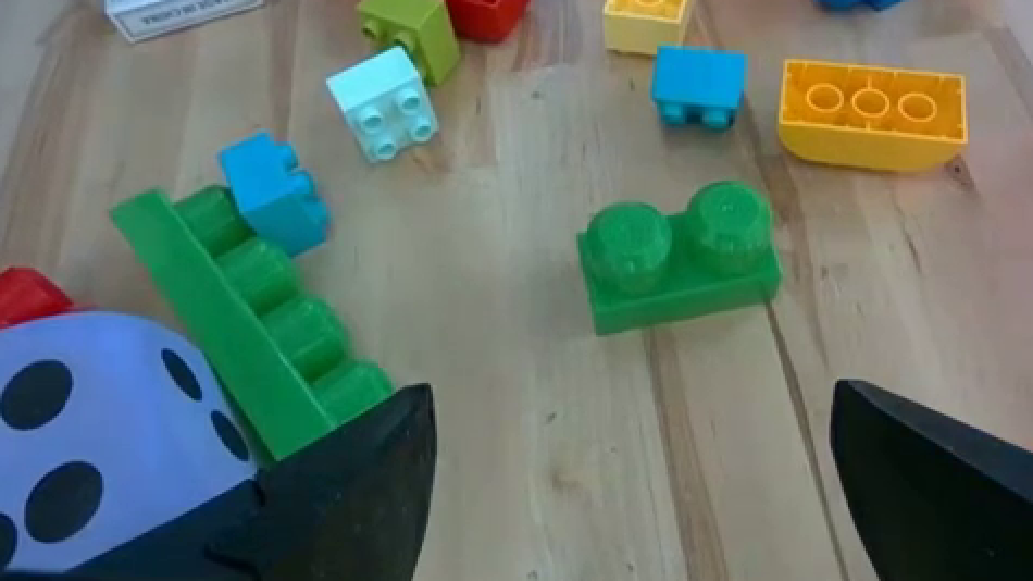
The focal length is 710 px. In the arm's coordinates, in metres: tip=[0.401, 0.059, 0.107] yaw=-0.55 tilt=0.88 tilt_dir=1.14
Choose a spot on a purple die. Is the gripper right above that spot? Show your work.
Purple die: pixel (44, 438)
Where the gripper would land: (674, 559)
Error right in the image ~ -0.137 m
Error up in the image ~ 0.012 m
Image right, in the arm's axes = (cos(yaw), sin(yaw)) = (cos(-0.55), sin(-0.55)) = (0.853, -0.523)
Image up, in the arm's axes = (-sin(yaw), cos(yaw)) = (0.523, 0.853)
Move = error right * image right + error up * image up = -0.137 * (0.853, -0.523) + 0.012 * (0.523, 0.853) = (-0.111, 0.082) m
Target = tip + move = (0.401, 0.059) + (-0.111, 0.082) = (0.290, 0.141) m
Distance to move = sqrt((-0.111)**2 + 0.082**2) = 0.138 m
Lined up (within 0.02 m)? 0.138 >= 0.02, so no
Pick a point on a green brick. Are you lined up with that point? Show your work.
Green brick: pixel (677, 255)
Where the gripper would land: (674, 559)
Error right in the image ~ 0.006 m
Error up in the image ~ 0.087 m
Image right, in the arm's axes = (cos(yaw), sin(yaw)) = (cos(-0.55), sin(-0.55)) = (0.853, -0.523)
Image up, in the arm's axes = (-sin(yaw), cos(yaw)) = (0.523, 0.853)
Move = error right * image right + error up * image up = 0.006 * (0.853, -0.523) + 0.087 * (0.523, 0.853) = (0.051, 0.071) m
Target = tip + move = (0.401, 0.059) + (0.051, 0.071) = (0.452, 0.130) m
Distance to move = sqrt(0.051**2 + 0.071**2) = 0.087 m
Lined up (within 0.02 m)? 0.087 >= 0.02, so no
